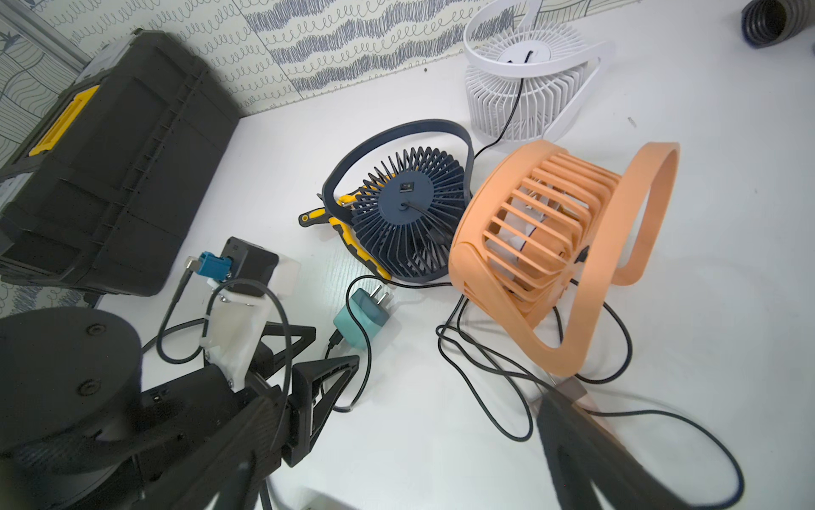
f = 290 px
| the teal plug adapter at (372,315) lateral position vs fingertips | left 1.4in |
| the orange fan at (550,204) lateral position vs fingertips | right 3.6in |
| the orange fan at (550,204) vertical misalignment, end effector frame | up 1.2in |
